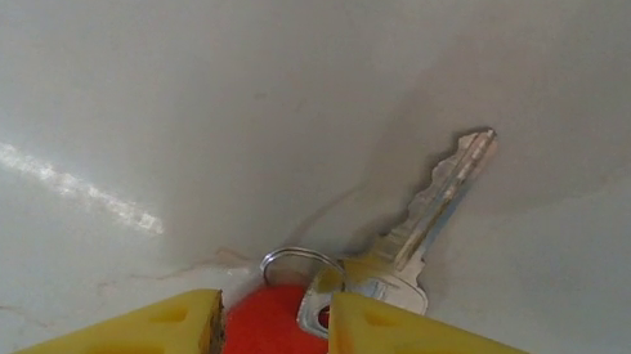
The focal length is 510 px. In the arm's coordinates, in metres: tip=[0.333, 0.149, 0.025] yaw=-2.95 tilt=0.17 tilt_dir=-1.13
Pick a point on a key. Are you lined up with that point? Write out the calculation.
Key: pixel (384, 270)
Spot straight below the gripper: (278, 280)
Offset right in the image ≈ 0.021 m
Offset up in the image ≈ 0.004 m
Image right, in the arm's axes = (cos(yaw), sin(yaw)) = (cos(-2.95), sin(-2.95)) = (-0.982, -0.190)
Image up, in the arm's axes = (-sin(yaw), cos(yaw)) = (0.190, -0.982)
Move = offset right * image right + offset up * image up = 0.021 * (-0.982, -0.190) + 0.004 * (0.190, -0.982) = (-0.020, -0.008) m
New position = tip + move = (0.333, 0.149) + (-0.020, -0.008) = (0.313, 0.141) m
Distance to move = sqrt((-0.020)^2 + (-0.008)^2) = 0.022 m
Lined up (within 0.02 m)? 0.022 >= 0.02, so no
